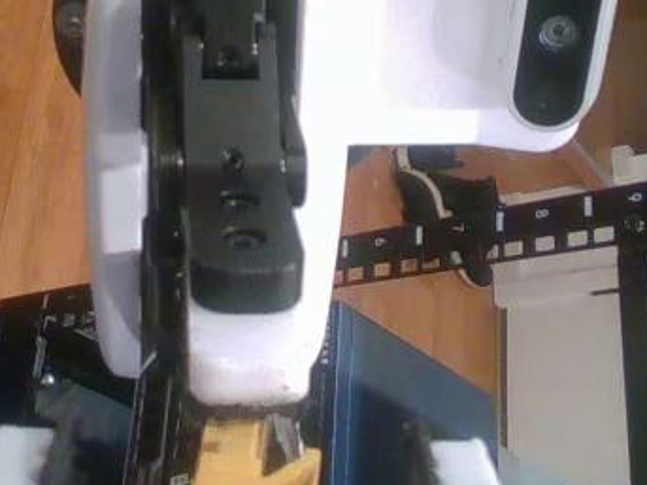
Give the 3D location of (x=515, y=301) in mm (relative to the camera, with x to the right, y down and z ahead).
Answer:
(588, 178, 3586)

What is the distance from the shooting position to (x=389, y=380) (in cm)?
64.5

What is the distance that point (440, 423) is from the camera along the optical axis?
690 millimetres

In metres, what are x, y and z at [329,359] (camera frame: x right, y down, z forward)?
(0.003, 0.061, 0.602)

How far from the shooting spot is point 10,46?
1.97 m

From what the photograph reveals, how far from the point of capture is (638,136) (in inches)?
159.86

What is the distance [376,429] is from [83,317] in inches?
8.98

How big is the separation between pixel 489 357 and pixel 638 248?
294.0 cm

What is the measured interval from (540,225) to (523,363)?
2.97m

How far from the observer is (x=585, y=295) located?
345.9 centimetres

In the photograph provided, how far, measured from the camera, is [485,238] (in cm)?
58.7

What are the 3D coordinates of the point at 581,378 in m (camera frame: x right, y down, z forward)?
(0.730, 0.384, 3.346)

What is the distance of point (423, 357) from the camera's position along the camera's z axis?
2.252ft

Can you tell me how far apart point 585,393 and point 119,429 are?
2691 mm

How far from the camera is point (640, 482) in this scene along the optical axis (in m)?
0.54

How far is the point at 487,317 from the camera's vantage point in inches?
136.86
